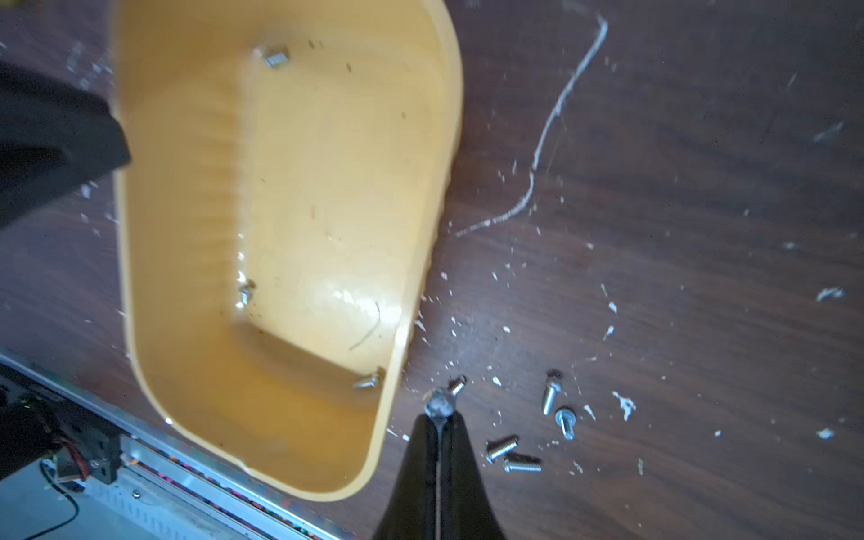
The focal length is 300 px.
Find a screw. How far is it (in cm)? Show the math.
Position in the image: (496, 448)
Edge pixels: (485, 456), (517, 435)
Size in the image = sqrt((517 - 485)**2 + (456 - 435)**2) = 38 px
Actual size ~ 2.7 cm
Depth = focal length * actual size / size in the image = 300 * 2.7 / 38 = 21.3 cm
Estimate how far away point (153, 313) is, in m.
0.182
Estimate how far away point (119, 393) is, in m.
0.303
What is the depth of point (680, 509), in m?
0.187
